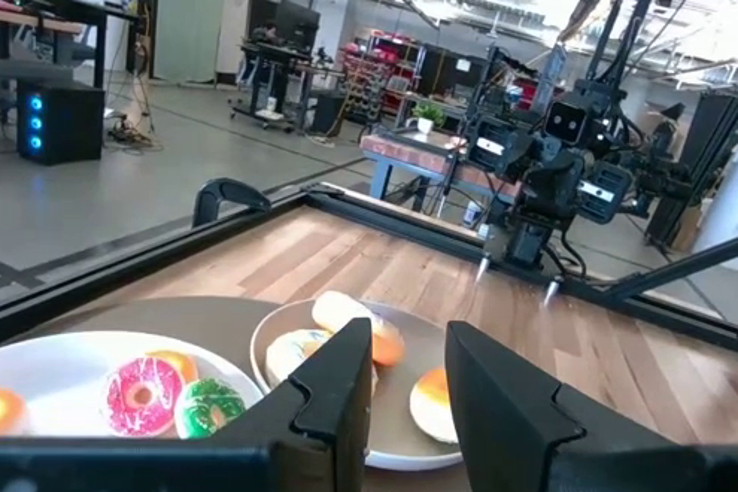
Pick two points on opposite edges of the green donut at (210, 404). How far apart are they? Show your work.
True size ≈ 3.6 cm
Edges: (176, 427), (229, 388)
Apparent size = sqrt((229 - 176)^2 + (427 - 388)^2) = 66 px
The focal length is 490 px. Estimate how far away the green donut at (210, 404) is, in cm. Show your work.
Depth = focal length * true size / apparent size = 490 * 3.6 / 66 = 26.7 cm
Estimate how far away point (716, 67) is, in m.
4.80
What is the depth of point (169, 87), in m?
6.33
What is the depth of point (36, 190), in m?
2.96
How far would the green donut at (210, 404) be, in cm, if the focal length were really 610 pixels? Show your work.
Depth = focal length * true size / apparent size = 610 * 3.6 / 66 = 33.3 cm
